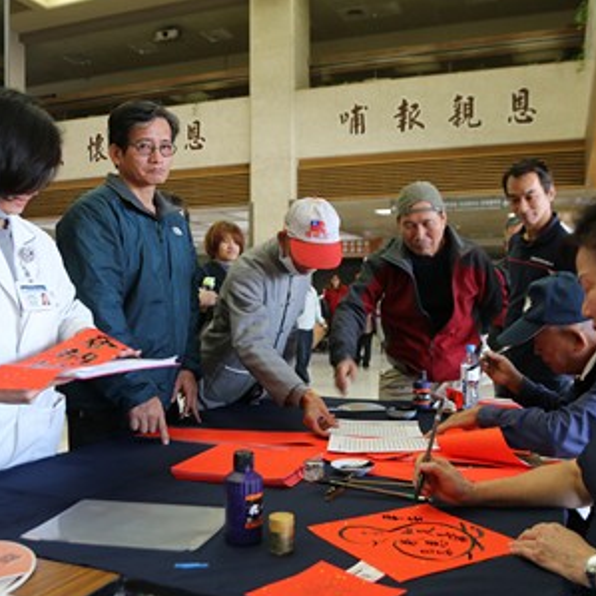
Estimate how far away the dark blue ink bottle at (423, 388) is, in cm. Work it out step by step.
Opposite edges: (422, 371), (421, 410)
Real span parallel to the image plane: about 14.5 cm
Span in pixels = sqrt((422 - 421)^2 + (410 - 371)^2) = 39 px
Focal length: about 640 px
Depth = focal length * real span / span in pixels = 640 * 14.5 / 39 = 237.9 cm
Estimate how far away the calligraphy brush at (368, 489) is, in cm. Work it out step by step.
Opposite edges: (324, 481), (425, 498)
Real span parallel to the image plane: about 21.4 cm
Span in pixels = sqrt((425 - 324)^2 + (498 - 481)^2) = 102 px
Depth = focal length * real span / span in pixels = 640 * 21.4 / 102 = 134.3 cm
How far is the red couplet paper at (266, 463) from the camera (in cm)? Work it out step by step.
Opposite edges: (172, 466), (302, 470)
Real span parallel to the image plane: about 30.9 cm
Span in pixels = sqrt((302 - 172)^2 + (470 - 466)^2) = 130 px
Depth = focal length * real span / span in pixels = 640 * 30.9 / 130 = 152.1 cm
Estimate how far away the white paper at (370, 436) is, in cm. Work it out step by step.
Opposite edges: (328, 436), (425, 438)
Real span parallel to the image plane: about 27.7 cm
Span in pixels = sqrt((425 - 328)^2 + (438 - 436)^2) = 97 px
Depth = focal length * real span / span in pixels = 640 * 27.7 / 97 = 182.8 cm
